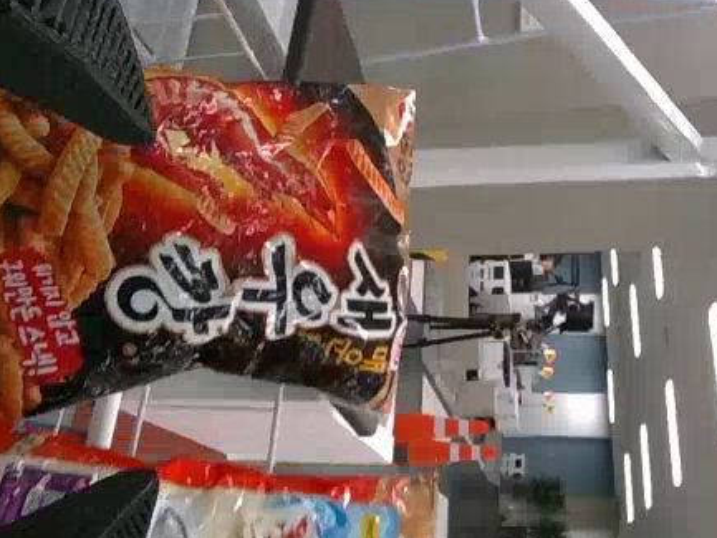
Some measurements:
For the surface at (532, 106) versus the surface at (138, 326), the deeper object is the surface at (532, 106).
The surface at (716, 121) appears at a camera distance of one hundred seventy-one centimetres.
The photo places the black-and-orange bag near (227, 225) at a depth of twenty-five centimetres.
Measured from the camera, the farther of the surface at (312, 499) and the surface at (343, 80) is the surface at (343, 80).
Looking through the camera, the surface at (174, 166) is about twenty-six centimetres away.
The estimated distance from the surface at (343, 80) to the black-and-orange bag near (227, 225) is one hundred nineteen centimetres.
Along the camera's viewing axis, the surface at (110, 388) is twenty-six centimetres out.
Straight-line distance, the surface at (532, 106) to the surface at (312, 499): one hundred seventy centimetres.
